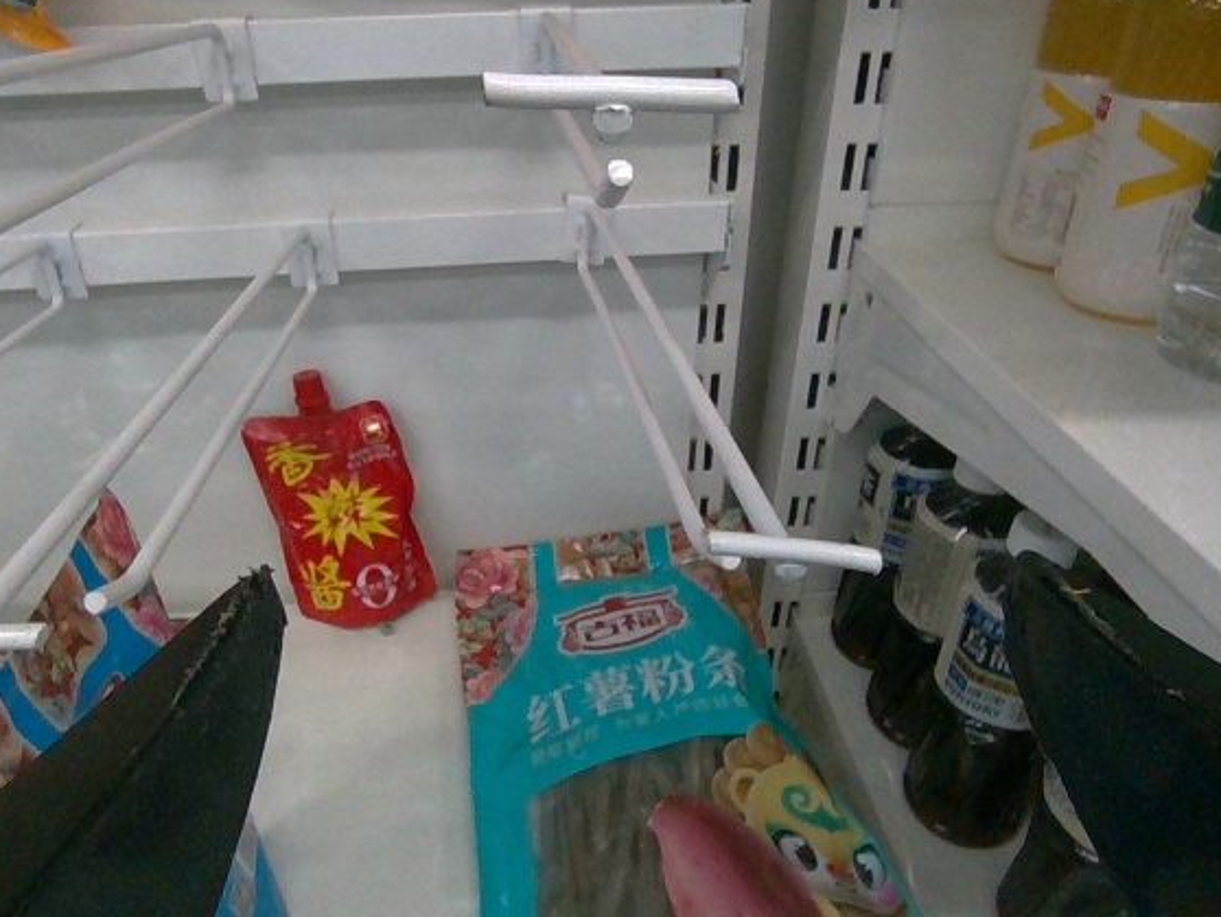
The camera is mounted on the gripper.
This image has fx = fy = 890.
Q: With the camera at the origin and axes x forward, y left, z up, what are the coordinates of the red pouch in cm?
A: 54.6, 14.0, -3.1
Q: Give the position of the teal noodle packet in the camera frame (x forward, y left, z up), in cm.
A: 49.6, -3.1, -13.9
